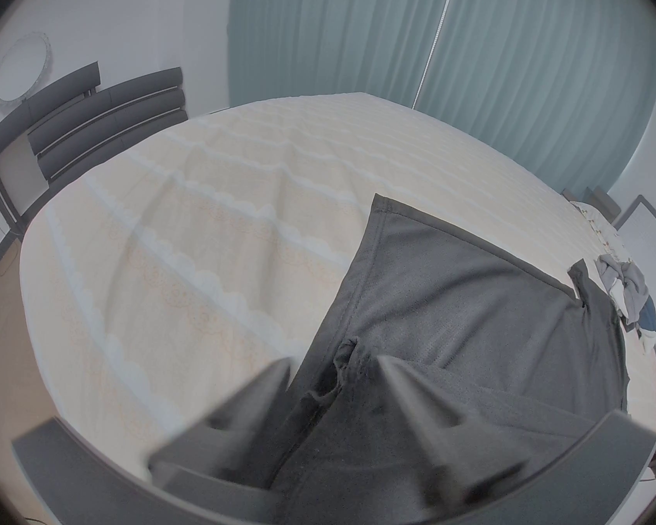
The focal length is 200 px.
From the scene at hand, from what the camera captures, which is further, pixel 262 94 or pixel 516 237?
pixel 262 94

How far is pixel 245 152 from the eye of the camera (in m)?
0.253

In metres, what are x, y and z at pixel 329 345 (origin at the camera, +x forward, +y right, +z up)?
(0.116, 0.001, -0.050)

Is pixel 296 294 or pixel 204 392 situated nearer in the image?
pixel 204 392

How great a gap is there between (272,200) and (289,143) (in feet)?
0.515

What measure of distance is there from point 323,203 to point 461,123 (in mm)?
1427

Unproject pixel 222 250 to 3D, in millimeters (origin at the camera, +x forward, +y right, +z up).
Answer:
(146, -82, 9)

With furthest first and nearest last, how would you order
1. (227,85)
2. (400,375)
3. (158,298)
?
(227,85), (158,298), (400,375)

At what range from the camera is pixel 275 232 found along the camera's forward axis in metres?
0.165

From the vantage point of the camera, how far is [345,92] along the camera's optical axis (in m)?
1.162

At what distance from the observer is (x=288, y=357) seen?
110mm

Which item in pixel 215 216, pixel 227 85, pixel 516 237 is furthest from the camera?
pixel 227 85

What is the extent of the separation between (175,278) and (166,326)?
0.036m

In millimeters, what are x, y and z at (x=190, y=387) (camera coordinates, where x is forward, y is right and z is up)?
(87, -76, -69)

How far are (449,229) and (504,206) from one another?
24.1cm

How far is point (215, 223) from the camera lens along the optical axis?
0.531 feet

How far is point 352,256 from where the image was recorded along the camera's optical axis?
0.538ft

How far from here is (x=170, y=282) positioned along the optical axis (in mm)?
122

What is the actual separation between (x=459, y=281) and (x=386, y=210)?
10.1 cm

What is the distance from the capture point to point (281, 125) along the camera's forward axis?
1.109 feet

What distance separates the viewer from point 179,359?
9.5cm

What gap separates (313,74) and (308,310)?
1.741m
